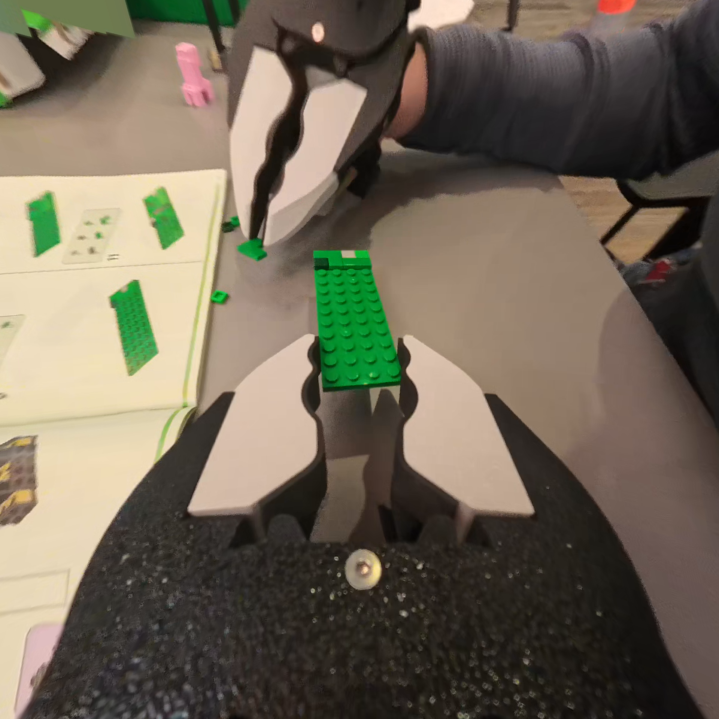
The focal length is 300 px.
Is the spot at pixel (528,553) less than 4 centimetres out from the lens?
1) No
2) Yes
1)

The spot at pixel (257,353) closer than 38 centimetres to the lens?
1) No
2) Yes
2)

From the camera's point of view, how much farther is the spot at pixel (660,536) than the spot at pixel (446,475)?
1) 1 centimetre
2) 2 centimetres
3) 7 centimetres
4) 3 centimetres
3)

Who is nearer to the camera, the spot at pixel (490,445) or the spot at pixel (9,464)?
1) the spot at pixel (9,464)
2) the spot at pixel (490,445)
2)

